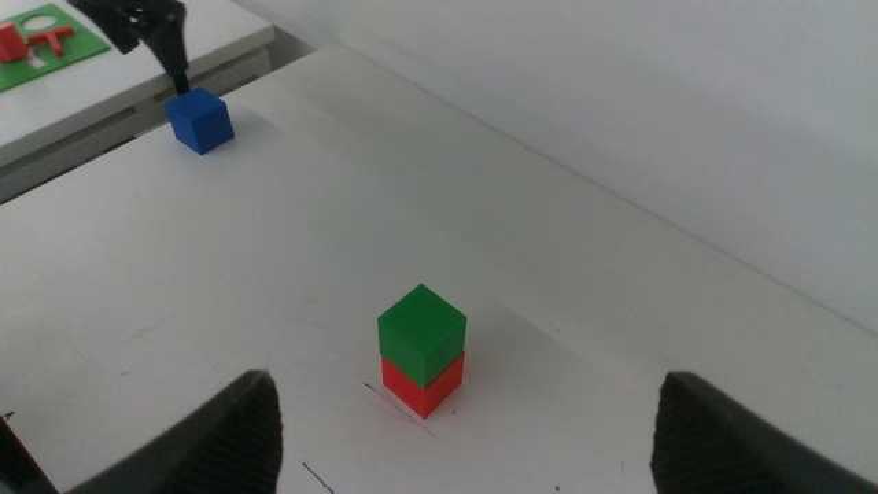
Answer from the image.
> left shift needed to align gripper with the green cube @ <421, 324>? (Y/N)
Y
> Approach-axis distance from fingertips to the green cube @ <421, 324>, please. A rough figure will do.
Along where the gripper points, the separation between its tips and the green cube @ <421, 324> is 32 cm.
